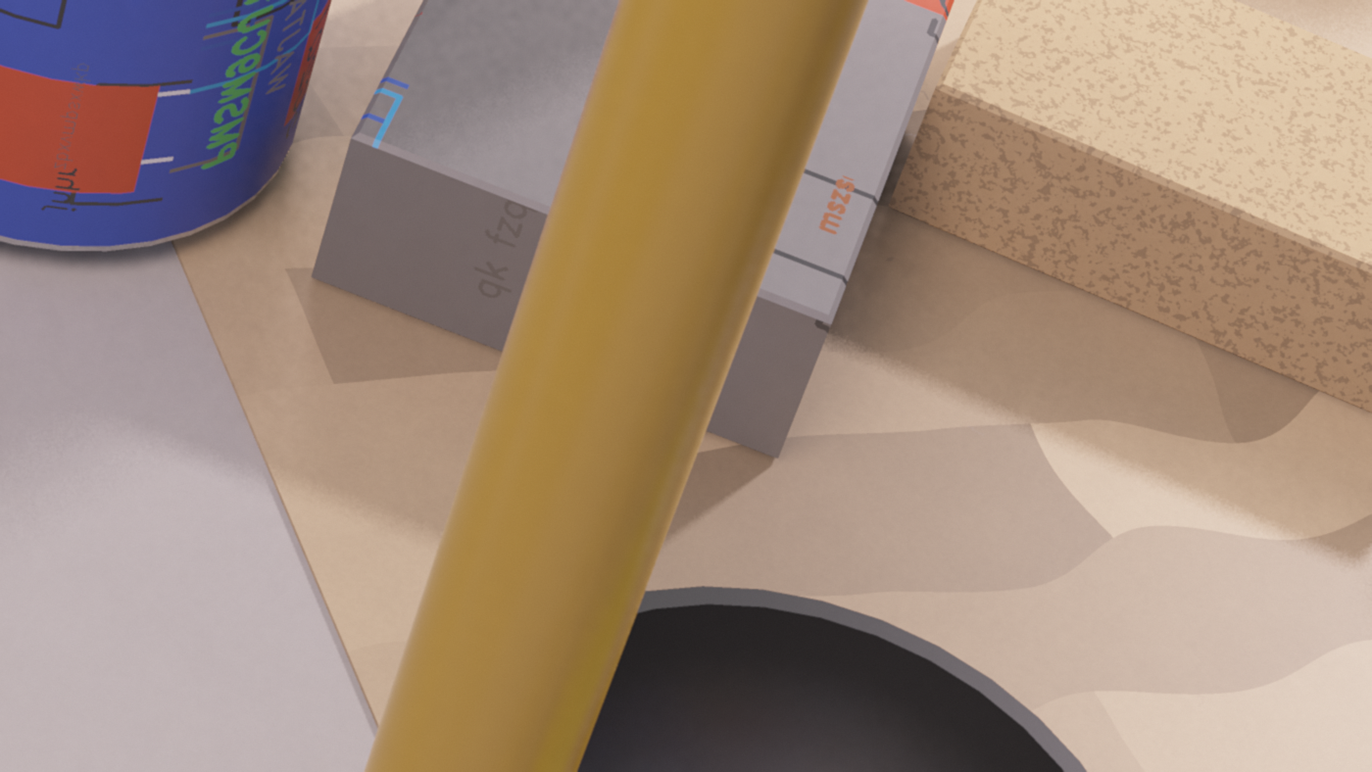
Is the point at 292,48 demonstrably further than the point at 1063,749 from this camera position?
Yes

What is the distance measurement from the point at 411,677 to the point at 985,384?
0.277 metres

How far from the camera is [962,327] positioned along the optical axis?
27.69 inches

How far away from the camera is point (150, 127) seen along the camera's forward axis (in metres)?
0.647

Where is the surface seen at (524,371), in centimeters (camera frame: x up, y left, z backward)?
(0.1, 1.3, -40.0)

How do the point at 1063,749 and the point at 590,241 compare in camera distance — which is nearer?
the point at 590,241

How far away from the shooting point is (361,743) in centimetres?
61.8

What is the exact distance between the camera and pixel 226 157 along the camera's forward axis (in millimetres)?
662

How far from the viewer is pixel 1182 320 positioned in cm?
71.3

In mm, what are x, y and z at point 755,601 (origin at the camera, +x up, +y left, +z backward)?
(-27, -9, -608)

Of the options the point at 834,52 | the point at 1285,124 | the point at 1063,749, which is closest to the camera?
the point at 834,52

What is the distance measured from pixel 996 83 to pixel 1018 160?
0.012 metres

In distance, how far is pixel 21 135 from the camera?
645 mm

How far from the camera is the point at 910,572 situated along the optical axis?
2.182 feet

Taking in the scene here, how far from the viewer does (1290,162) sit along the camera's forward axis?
708 millimetres

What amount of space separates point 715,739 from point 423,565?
5.2 cm

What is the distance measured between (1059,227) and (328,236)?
113mm

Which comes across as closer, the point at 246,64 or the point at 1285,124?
the point at 246,64

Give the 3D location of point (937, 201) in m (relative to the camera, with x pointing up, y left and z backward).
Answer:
(0.027, -0.037, -0.713)

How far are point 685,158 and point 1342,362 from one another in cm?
34.6

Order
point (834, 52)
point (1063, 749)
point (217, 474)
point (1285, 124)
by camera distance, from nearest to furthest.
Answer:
point (834, 52) → point (1063, 749) → point (217, 474) → point (1285, 124)

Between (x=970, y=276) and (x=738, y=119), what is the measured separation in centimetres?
34.0

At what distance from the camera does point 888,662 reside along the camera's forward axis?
611 mm
